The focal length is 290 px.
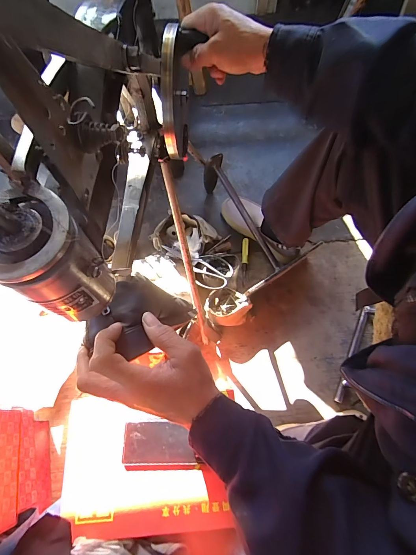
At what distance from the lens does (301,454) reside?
0.869 feet

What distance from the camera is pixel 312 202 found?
0.558m

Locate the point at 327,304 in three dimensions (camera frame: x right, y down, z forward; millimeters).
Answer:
(305, 70, 749)

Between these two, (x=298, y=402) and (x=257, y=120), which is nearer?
(x=298, y=402)

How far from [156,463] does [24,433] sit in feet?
0.829

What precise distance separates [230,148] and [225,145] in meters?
0.022

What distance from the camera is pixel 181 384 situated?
0.279 m

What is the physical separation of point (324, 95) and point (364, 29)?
0.069 m

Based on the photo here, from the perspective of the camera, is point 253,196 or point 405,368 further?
point 253,196

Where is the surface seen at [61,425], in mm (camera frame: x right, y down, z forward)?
(-321, 324, 641)

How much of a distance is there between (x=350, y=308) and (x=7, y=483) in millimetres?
765

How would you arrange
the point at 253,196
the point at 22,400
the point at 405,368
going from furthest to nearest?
the point at 253,196
the point at 22,400
the point at 405,368

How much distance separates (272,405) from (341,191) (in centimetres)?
46.6

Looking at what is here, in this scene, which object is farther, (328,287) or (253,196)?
(253,196)

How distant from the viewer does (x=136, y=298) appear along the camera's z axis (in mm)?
323

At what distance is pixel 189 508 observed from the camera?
1.585ft

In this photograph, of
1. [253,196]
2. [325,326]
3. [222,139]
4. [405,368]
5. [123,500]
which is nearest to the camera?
[405,368]

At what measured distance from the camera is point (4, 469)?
1.475 feet

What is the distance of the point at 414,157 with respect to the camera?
36.2cm

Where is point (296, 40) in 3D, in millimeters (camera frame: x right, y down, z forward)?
(104, -281, 347)

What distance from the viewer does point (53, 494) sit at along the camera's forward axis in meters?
0.579

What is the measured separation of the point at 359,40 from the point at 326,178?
194 millimetres

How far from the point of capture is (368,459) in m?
0.332
